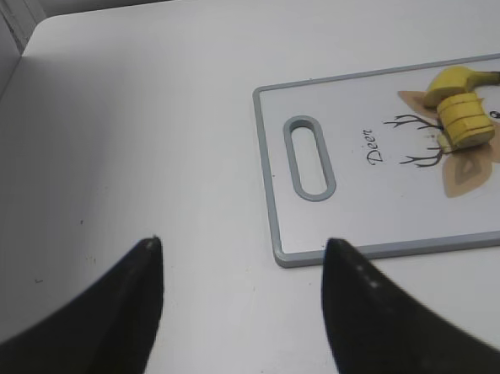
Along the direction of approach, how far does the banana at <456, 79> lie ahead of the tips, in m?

0.320 meters from the fingertips.

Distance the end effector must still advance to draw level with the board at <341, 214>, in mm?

About 228 millimeters along the axis.

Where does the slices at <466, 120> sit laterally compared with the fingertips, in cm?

It comes to 21.0 centimeters right.

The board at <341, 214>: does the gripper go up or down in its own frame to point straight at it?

Move the gripper down.

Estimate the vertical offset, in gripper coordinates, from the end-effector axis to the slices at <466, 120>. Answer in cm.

You'd move 2.8 centimeters down.

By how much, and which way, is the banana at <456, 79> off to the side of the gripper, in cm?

It's 21.8 centimeters right.

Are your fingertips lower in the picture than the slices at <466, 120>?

Yes.

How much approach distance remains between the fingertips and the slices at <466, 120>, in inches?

Looks like 10.7 inches.

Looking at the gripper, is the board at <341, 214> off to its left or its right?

Right.

